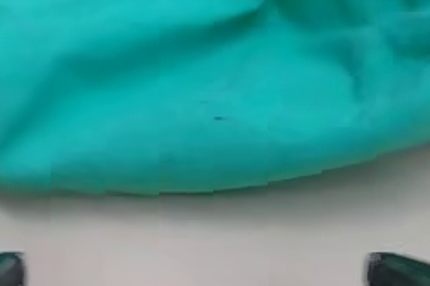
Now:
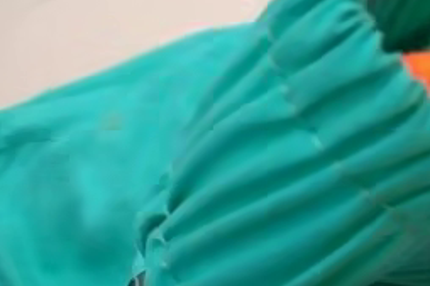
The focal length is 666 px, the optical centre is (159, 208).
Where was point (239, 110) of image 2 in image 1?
moved
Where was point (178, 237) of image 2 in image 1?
moved
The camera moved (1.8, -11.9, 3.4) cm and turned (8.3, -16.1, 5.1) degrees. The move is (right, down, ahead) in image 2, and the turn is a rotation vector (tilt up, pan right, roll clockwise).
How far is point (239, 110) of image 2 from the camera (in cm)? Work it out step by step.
In image 1: it moved, so can't triangulate
Depth by eye ≈ 6.4 cm
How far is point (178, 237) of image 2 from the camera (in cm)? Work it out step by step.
In image 1: it moved, so can't triangulate
Depth by eye ≈ 6.7 cm
